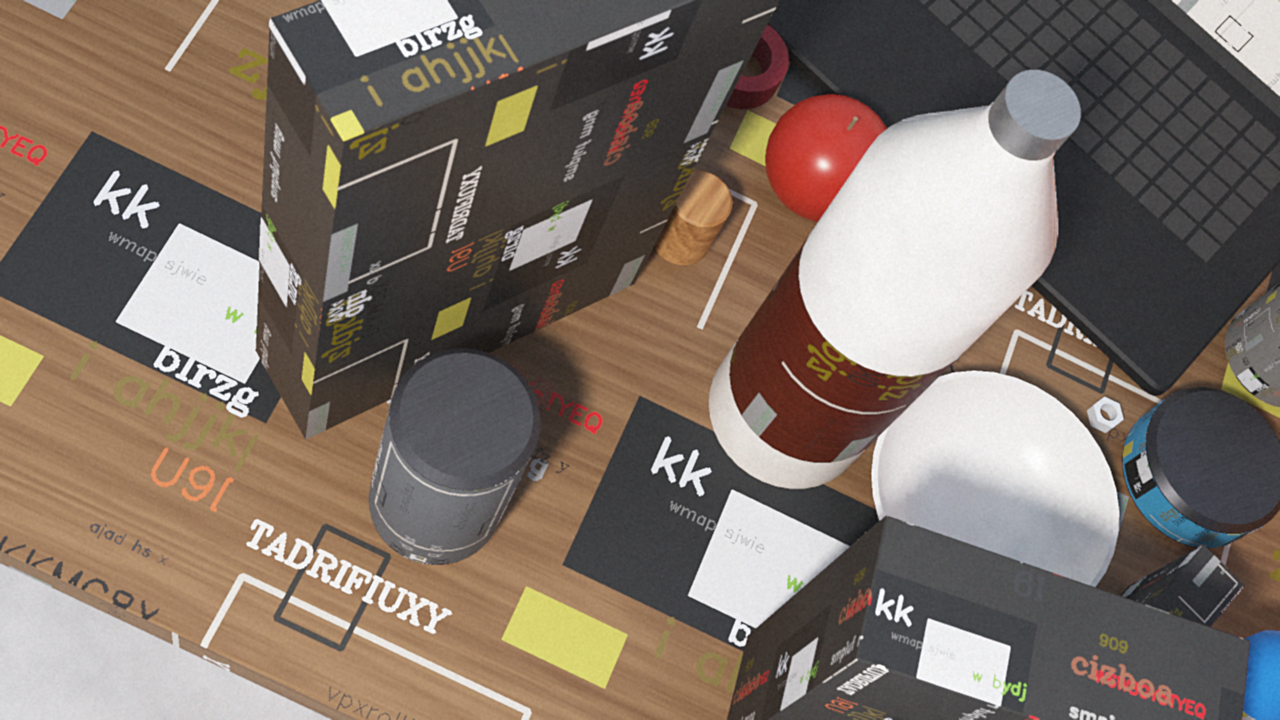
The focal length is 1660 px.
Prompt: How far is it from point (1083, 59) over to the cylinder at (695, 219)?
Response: My estimate is 31cm.

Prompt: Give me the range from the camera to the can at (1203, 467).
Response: It's roughly 90cm from the lens.

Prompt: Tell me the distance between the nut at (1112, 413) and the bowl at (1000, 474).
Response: 8cm

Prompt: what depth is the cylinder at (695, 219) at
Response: It's roughly 87cm from the lens.

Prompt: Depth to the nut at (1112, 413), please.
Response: Somewhere near 93cm.

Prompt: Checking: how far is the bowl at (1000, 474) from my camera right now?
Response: 90cm, roughly.

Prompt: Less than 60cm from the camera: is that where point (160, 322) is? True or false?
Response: False.

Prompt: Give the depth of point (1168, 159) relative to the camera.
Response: Depth: 100cm.

